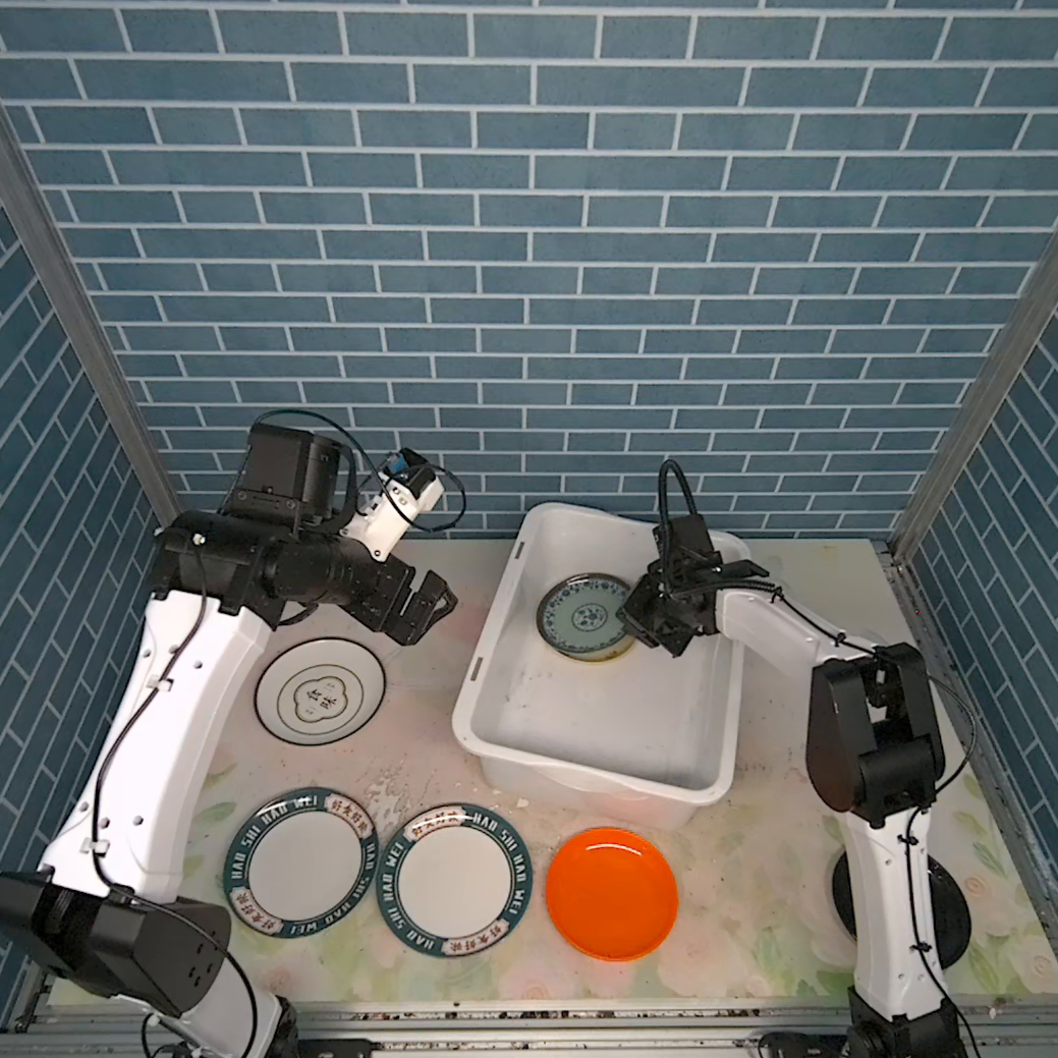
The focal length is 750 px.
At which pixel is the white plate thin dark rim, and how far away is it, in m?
(323, 689), 1.048 m
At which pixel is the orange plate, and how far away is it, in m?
(611, 891), 0.870 m
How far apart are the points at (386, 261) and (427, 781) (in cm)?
64.8
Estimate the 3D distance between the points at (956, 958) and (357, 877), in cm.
66.9
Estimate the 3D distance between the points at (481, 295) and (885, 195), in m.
0.483
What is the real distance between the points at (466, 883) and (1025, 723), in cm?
75.2
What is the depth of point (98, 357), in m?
0.985
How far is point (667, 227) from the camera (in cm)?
88.3
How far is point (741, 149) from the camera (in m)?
0.815
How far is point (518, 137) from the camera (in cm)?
80.9
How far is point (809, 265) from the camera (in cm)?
91.7
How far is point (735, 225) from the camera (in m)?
0.878
